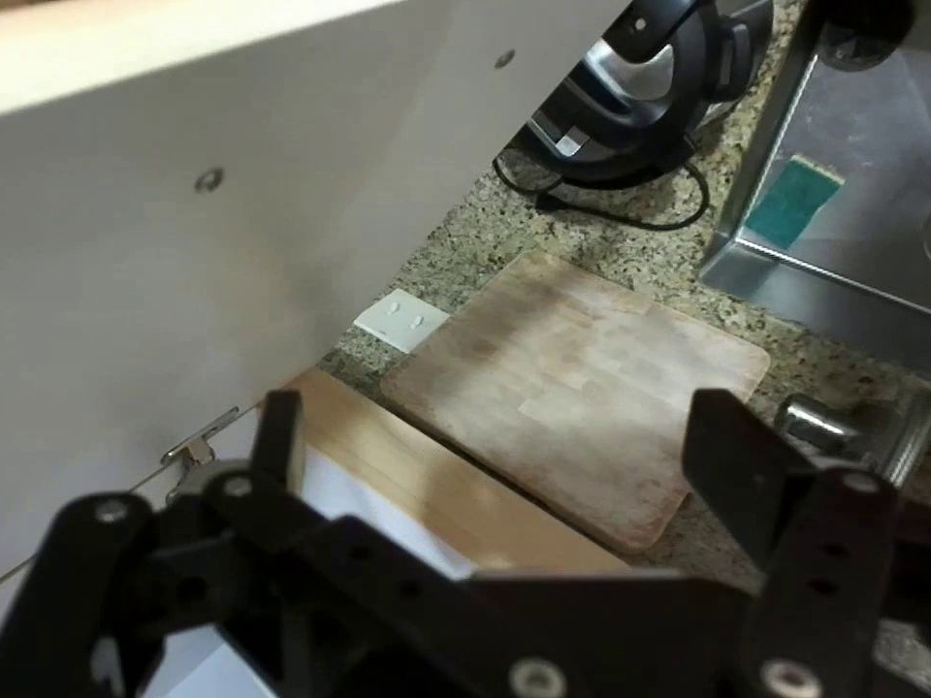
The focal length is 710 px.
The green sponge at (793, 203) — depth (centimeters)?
97.5 centimeters.
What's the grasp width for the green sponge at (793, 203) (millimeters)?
72 millimeters.
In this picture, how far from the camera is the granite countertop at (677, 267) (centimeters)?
97.8 centimeters.
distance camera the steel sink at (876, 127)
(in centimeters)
87.5 centimeters.
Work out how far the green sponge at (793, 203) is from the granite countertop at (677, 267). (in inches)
7.1 inches.
